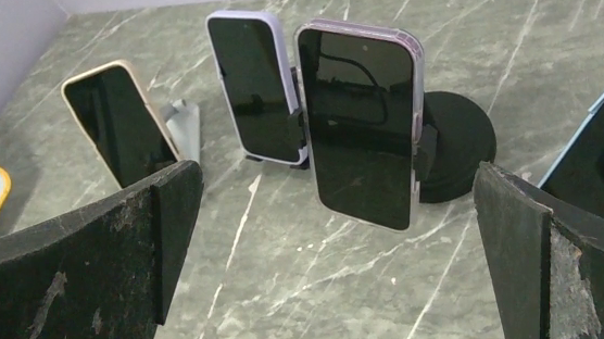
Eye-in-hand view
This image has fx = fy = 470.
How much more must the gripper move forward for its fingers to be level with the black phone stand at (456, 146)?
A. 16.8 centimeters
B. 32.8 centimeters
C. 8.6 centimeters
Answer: A
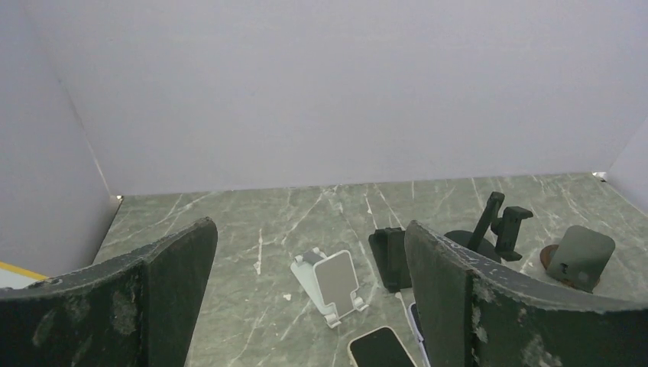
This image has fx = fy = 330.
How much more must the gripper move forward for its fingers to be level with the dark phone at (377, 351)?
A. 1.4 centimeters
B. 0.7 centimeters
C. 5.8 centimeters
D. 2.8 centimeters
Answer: D
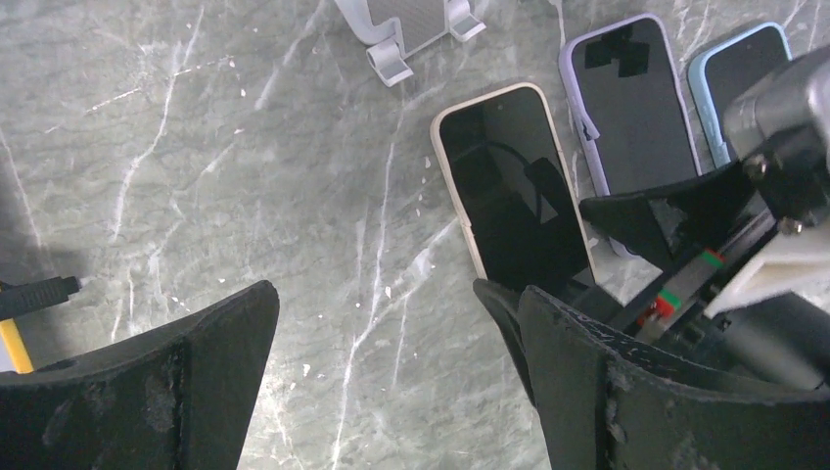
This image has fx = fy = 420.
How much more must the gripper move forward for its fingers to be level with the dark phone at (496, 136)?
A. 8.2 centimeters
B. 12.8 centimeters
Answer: B
